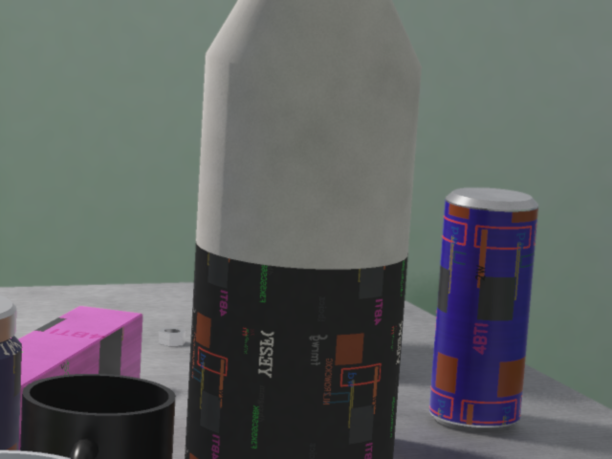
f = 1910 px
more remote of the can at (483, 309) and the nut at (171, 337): nut
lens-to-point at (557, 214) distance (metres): 3.728
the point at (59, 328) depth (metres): 1.090
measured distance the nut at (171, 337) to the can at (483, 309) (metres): 0.251
